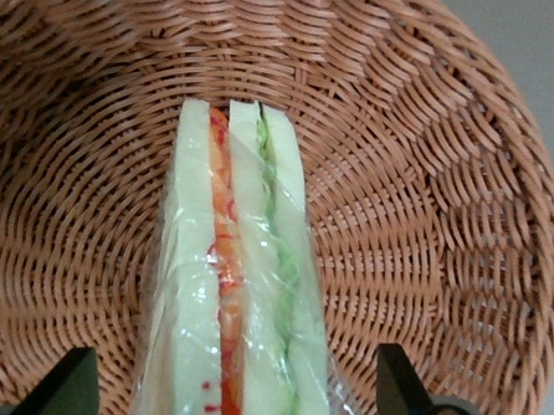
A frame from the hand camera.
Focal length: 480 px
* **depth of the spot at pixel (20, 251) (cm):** 22.4
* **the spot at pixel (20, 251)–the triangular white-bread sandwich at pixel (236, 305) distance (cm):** 12.7
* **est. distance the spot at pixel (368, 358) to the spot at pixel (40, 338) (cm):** 15.4
